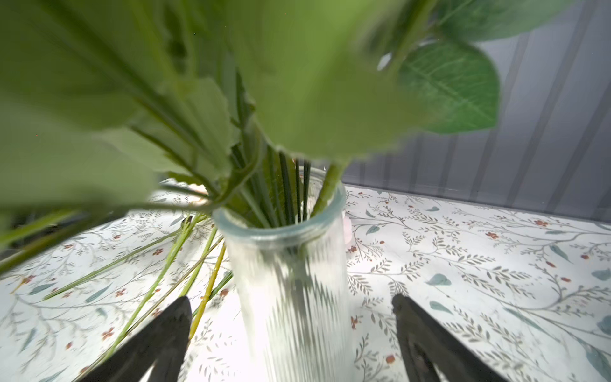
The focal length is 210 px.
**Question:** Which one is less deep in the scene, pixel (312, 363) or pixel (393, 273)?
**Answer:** Pixel (312, 363)

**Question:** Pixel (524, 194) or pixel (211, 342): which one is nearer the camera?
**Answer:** Pixel (211, 342)

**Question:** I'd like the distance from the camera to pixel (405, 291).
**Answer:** Approx. 0.274 m

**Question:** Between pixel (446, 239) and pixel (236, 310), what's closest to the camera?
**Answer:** Pixel (236, 310)

